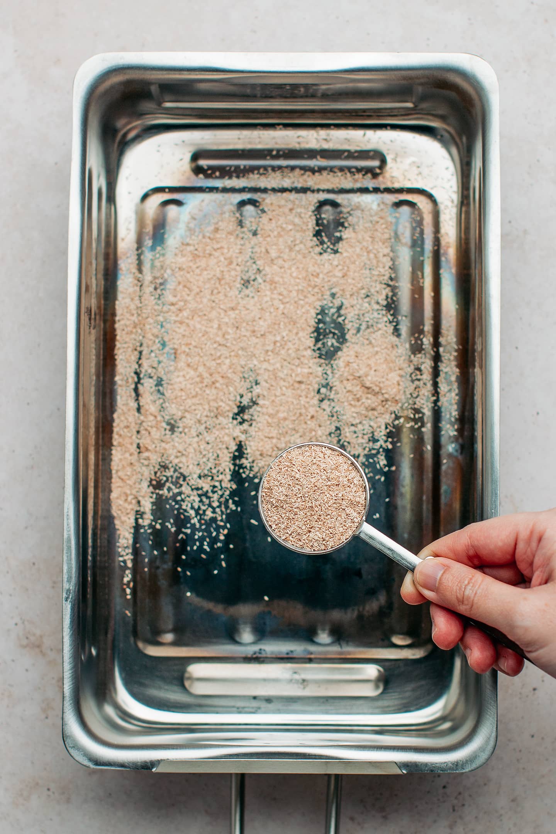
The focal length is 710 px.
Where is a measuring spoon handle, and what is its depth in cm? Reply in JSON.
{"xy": [412, 563], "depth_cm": 28.5}
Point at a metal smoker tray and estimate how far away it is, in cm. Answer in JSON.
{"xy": [431, 491], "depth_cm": 33.7}
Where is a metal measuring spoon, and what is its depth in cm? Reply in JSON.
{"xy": [373, 540], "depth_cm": 29.2}
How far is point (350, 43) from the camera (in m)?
0.346
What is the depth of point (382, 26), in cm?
34.7
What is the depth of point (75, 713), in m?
0.299
